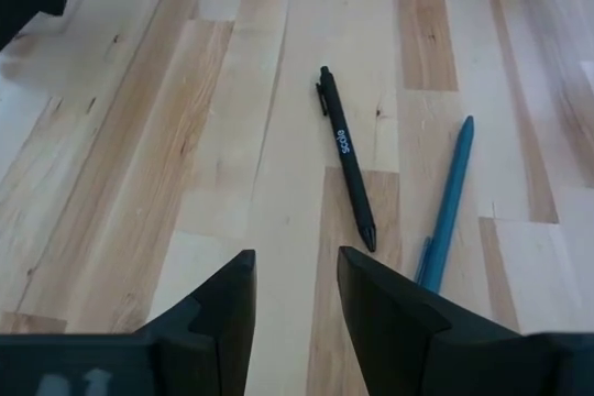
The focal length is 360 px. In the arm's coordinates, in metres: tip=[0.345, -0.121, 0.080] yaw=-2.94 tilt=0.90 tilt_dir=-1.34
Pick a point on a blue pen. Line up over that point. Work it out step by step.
Blue pen: pixel (447, 220)
Going straight down, the gripper lands at: (289, 328)
Offset right in the image ≈ 0.091 m
Offset up in the image ≈ 0.056 m
Image right, in the arm's axes = (cos(yaw), sin(yaw)) = (cos(-2.94), sin(-2.94)) = (-0.980, -0.200)
Image up, in the arm's axes = (-sin(yaw), cos(yaw)) = (0.200, -0.980)
Move = offset right * image right + offset up * image up = 0.091 * (-0.980, -0.200) + 0.056 * (0.200, -0.980) = (-0.078, -0.073) m
New position = tip + move = (0.345, -0.121) + (-0.078, -0.073) = (0.267, -0.194) m
Distance to move = sqrt((-0.078)^2 + (-0.073)^2) = 0.107 m
Already lined up (within 0.02 m)? 0.107 >= 0.02, so no
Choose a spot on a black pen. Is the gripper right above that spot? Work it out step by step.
Black pen: pixel (348, 160)
Going straight down, the gripper lands at: (289, 328)
Offset right in the image ≈ 0.041 m
Offset up in the image ≈ 0.099 m
Image right, in the arm's axes = (cos(yaw), sin(yaw)) = (cos(-2.94), sin(-2.94)) = (-0.980, -0.200)
Image up, in the arm's axes = (-sin(yaw), cos(yaw)) = (0.200, -0.980)
Move = offset right * image right + offset up * image up = 0.041 * (-0.980, -0.200) + 0.099 * (0.200, -0.980) = (-0.020, -0.105) m
New position = tip + move = (0.345, -0.121) + (-0.020, -0.105) = (0.325, -0.226) m
Distance to move = sqrt((-0.020)^2 + (-0.105)^2) = 0.107 m
Lined up (within 0.02 m)? 0.107 >= 0.02, so no
